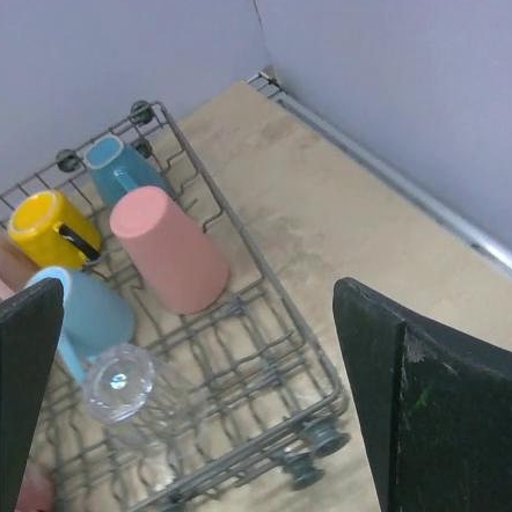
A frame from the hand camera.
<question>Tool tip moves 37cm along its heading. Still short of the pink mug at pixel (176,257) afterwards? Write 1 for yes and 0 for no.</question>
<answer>0</answer>
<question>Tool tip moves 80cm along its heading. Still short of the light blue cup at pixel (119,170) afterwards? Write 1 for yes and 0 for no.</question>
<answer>0</answer>
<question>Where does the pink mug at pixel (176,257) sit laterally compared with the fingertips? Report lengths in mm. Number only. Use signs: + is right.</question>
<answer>-22</answer>
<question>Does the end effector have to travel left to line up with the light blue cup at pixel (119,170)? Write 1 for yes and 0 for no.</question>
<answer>1</answer>
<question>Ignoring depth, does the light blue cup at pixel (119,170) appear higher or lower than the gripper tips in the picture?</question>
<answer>higher</answer>
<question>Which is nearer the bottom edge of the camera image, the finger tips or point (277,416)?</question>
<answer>point (277,416)</answer>
